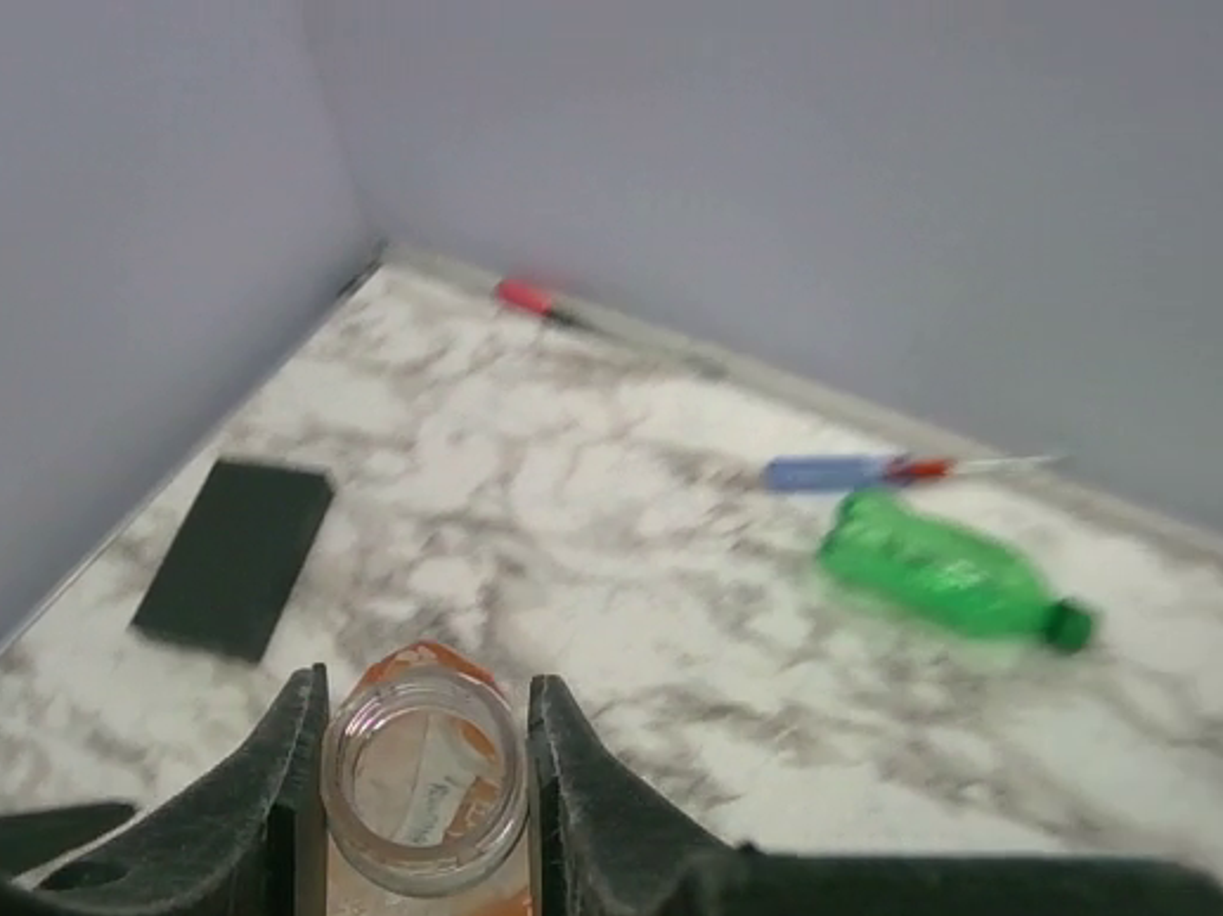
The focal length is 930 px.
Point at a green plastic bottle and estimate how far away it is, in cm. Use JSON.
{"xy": [940, 569], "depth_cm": 54.7}
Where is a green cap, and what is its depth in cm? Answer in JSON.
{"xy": [1068, 633], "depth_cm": 54.1}
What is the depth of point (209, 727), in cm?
64.0
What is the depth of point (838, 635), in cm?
59.2
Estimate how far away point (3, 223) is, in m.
0.621
